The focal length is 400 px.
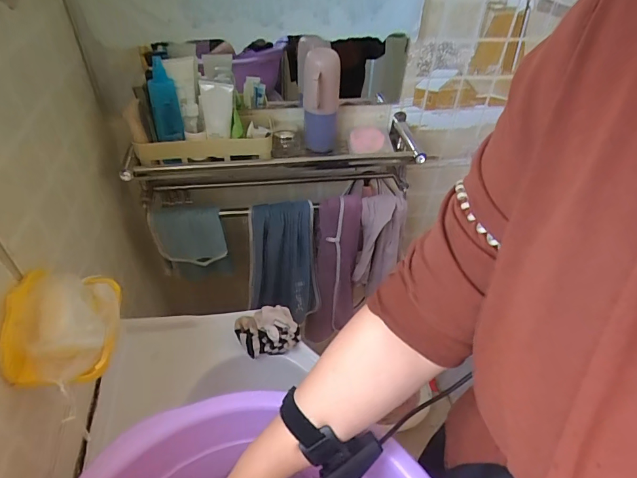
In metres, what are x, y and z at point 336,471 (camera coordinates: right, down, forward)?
(0.018, 0.232, 0.404)

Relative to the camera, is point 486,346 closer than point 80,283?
Yes

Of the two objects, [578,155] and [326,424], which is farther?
[326,424]

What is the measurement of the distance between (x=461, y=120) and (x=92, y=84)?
74.9cm

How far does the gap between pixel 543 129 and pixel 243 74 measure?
1.18 metres

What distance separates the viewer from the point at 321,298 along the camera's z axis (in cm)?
102.8

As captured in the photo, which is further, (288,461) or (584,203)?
(288,461)

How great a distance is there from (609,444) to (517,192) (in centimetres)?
15.1

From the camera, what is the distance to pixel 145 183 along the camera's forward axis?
0.79 metres

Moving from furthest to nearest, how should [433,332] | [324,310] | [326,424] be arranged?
[324,310], [326,424], [433,332]

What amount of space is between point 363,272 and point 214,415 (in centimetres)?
55.8

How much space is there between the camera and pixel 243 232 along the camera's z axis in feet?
2.92

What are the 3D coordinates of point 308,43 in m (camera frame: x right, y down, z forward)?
(-0.019, -0.368, 0.761)

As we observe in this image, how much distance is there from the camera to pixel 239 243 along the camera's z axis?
0.92 meters

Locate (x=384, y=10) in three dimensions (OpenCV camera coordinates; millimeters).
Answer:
(119, -414, 730)

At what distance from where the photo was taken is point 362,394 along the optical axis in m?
0.37

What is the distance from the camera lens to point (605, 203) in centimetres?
21.5

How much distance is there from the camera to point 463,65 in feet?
2.71

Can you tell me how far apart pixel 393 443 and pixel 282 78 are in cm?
134.1

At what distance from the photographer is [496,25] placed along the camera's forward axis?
2.587ft

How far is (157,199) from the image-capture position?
0.87 meters

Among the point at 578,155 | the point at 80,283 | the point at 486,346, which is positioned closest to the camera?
the point at 578,155

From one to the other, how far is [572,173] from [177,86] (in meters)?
0.67
